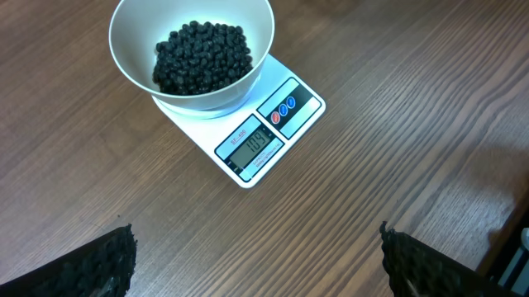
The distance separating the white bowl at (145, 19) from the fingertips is 31.2 centimetres.
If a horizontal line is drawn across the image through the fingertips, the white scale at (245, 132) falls above it.
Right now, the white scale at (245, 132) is 23.7 centimetres from the gripper tips.
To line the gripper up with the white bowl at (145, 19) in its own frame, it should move 13.8 centimetres left and 7.2 centimetres up.
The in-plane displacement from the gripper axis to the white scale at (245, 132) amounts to 2.5 centimetres left and 5.2 centimetres down.
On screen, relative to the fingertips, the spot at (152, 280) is lower.
